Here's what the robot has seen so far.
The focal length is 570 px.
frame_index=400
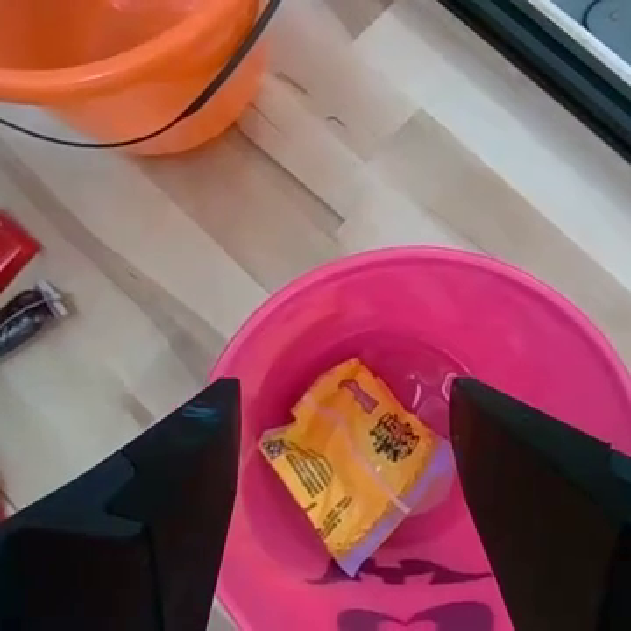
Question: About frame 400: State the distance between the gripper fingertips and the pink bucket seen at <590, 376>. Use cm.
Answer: 11.6 centimeters

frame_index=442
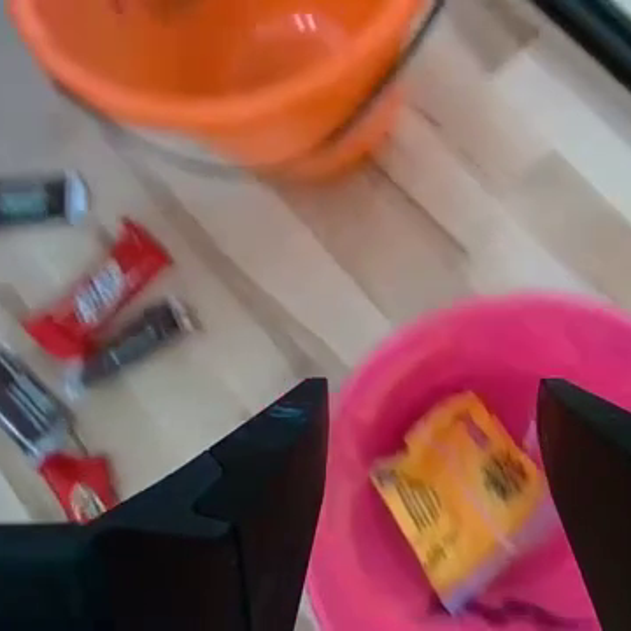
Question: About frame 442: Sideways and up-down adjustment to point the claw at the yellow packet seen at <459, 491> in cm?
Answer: right 2.0 centimeters, down 11.8 centimeters

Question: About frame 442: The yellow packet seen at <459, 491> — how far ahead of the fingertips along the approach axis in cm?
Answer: 12.6 centimeters

